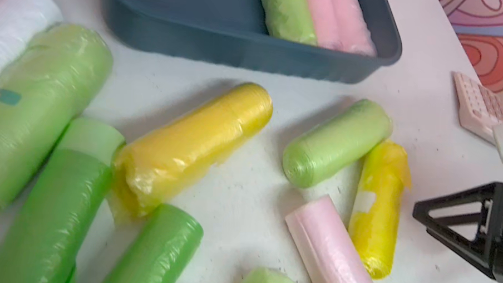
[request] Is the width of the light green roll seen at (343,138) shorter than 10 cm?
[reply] yep
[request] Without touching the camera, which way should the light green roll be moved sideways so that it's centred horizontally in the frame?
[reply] left
